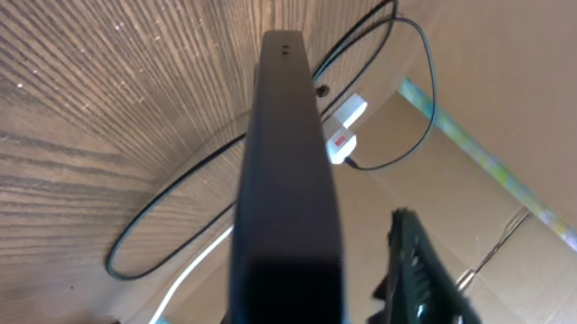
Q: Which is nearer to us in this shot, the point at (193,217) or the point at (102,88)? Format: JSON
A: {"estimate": "point at (102,88)"}
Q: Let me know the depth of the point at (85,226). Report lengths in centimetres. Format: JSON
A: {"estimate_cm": 26.8}
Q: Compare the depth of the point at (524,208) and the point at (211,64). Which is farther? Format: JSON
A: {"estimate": "point at (524,208)"}
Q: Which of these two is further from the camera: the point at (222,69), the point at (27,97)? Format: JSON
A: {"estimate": "point at (222,69)"}
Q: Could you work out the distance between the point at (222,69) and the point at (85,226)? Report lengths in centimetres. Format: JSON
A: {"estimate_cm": 13.7}
